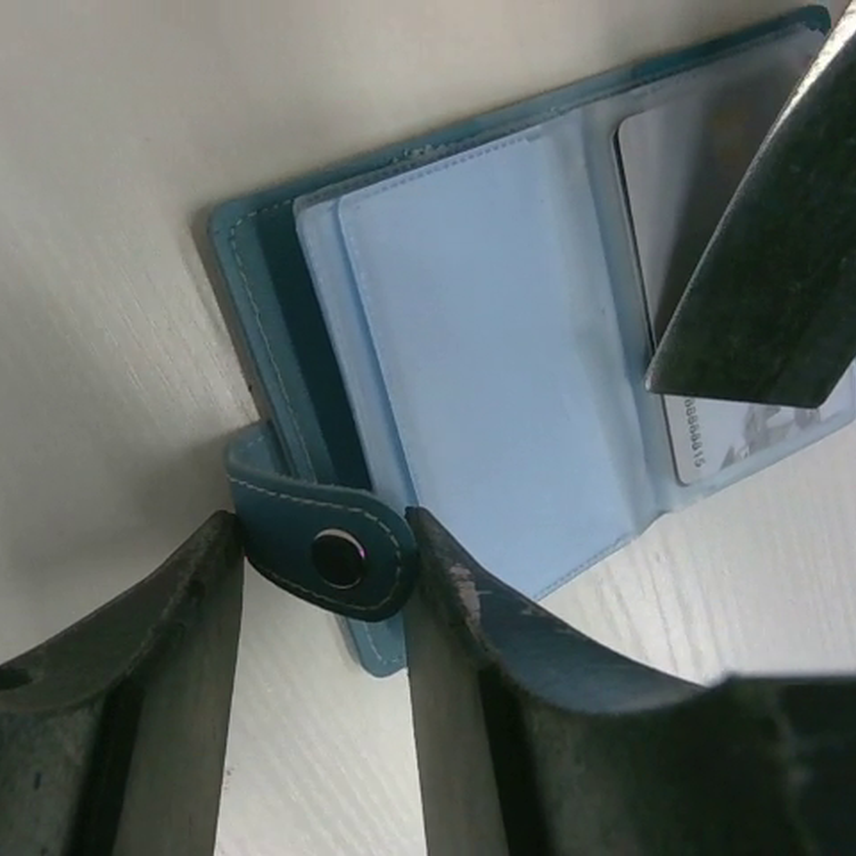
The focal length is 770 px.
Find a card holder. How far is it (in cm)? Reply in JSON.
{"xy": [436, 268], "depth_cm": 14.7}
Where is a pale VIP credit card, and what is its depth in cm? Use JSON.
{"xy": [687, 143], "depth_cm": 16.3}
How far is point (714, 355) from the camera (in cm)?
16.9
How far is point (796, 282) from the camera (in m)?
0.160
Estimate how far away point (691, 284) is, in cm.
16.1
